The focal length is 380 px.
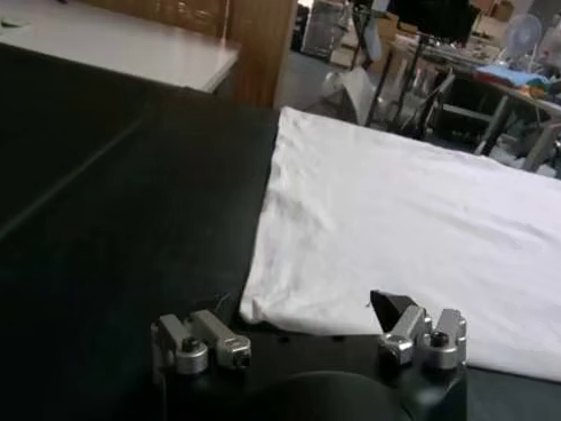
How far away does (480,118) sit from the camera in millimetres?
3747

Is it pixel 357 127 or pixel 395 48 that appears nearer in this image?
pixel 357 127

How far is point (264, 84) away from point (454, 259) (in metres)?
0.86

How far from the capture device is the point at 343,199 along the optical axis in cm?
41.4

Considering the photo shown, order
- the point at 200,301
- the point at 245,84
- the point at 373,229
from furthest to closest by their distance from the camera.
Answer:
1. the point at 245,84
2. the point at 373,229
3. the point at 200,301

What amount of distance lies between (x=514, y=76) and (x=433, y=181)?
1.69 m

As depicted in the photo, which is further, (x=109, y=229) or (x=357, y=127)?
(x=357, y=127)

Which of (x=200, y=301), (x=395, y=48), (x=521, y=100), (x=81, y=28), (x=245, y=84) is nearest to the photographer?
(x=200, y=301)

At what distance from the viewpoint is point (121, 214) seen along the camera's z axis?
31.6 centimetres

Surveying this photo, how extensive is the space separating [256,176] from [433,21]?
2.08 m

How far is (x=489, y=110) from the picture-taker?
3.77 metres

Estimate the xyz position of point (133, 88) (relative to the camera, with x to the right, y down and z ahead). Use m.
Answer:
(-0.222, -0.184, 0.570)

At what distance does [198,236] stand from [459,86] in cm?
413.4

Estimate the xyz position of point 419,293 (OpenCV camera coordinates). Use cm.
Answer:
(11.6, 6.9, 30.8)

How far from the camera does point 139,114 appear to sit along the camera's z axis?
49.6 centimetres

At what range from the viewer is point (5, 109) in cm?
43.1

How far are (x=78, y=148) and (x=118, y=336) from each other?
0.25 meters

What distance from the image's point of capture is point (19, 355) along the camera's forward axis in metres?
0.20

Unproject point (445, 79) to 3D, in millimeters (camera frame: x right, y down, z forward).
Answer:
(947, -751, 2129)

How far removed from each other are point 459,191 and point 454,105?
383.9 cm

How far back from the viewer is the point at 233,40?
47.01 inches

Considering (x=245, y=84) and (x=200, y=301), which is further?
(x=245, y=84)

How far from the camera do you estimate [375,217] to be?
39.5cm
